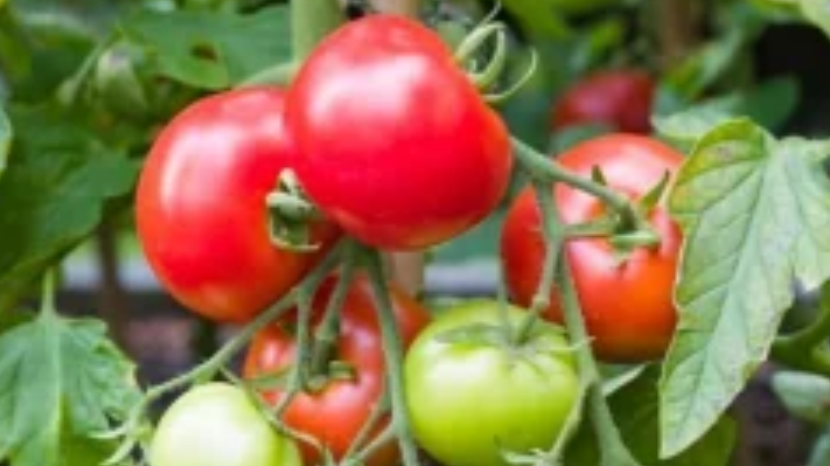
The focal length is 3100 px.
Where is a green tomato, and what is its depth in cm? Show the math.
Position in the image: (488, 387)
Edges: (404, 397), (576, 376)
Apparent size = sqrt((576 - 404)**2 + (397 - 376)**2) = 173 px
Physical size ~ 4.9 cm
Depth = focal length * physical size / apparent size = 3100 * 4.9 / 173 = 87.8 cm
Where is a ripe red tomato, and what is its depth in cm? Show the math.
Position in the image: (393, 134)
Edges: (327, 40), (464, 229)
Apparent size = sqrt((464 - 327)**2 + (229 - 40)**2) = 233 px
Physical size ~ 6.7 cm
Depth = focal length * physical size / apparent size = 3100 * 6.7 / 233 = 89.1 cm
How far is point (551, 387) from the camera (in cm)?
88.6
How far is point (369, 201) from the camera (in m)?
0.894
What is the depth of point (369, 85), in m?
0.891
